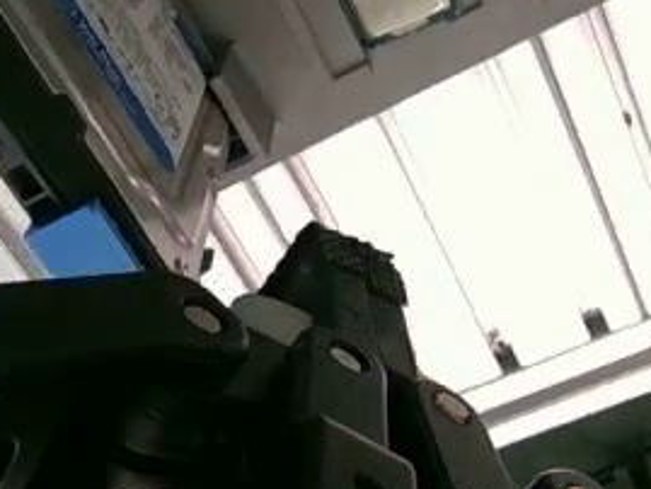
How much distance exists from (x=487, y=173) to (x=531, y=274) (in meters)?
0.050

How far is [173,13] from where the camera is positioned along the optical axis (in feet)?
1.060

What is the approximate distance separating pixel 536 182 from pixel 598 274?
51 mm

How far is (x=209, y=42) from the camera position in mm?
349

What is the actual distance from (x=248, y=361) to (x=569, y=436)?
139.3cm

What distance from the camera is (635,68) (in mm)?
364

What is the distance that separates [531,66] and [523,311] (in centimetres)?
10.4

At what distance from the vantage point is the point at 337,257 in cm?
15.8

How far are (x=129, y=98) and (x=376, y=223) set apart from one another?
165 mm

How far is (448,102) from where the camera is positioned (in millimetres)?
370

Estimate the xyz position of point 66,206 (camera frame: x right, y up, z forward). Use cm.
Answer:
(-5.9, 0.8, 21.6)

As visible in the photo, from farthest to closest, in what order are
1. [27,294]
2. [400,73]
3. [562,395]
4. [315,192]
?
[562,395] > [315,192] > [400,73] > [27,294]

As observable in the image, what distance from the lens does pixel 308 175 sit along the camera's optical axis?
38.2 centimetres

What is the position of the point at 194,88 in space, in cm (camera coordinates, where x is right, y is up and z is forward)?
(-4.2, 4.9, 30.8)

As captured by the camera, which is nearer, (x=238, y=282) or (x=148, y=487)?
(x=148, y=487)

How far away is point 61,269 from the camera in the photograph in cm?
22.0

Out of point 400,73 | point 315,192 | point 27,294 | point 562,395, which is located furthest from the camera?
point 562,395

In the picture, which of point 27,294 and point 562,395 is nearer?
point 27,294

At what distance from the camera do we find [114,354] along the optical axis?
0.322 ft

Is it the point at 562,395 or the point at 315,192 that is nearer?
the point at 315,192

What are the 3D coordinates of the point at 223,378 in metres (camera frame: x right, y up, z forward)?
(-0.012, -0.016, 0.111)

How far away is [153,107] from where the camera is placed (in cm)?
26.0

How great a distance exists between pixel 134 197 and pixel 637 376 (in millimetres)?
278
